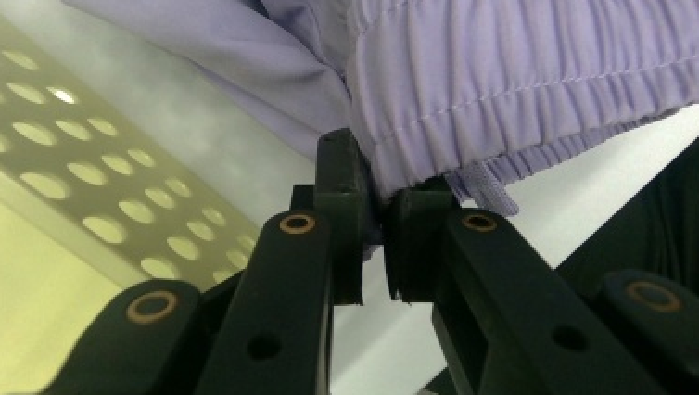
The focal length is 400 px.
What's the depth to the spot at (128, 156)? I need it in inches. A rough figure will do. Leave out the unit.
5
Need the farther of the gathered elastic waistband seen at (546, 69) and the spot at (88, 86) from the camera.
spot at (88, 86)
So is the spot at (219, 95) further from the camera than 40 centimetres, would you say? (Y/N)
N
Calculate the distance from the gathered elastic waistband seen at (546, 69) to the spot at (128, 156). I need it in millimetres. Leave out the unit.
118
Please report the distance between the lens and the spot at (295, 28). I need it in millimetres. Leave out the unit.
116
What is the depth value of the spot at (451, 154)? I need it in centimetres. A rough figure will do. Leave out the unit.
8
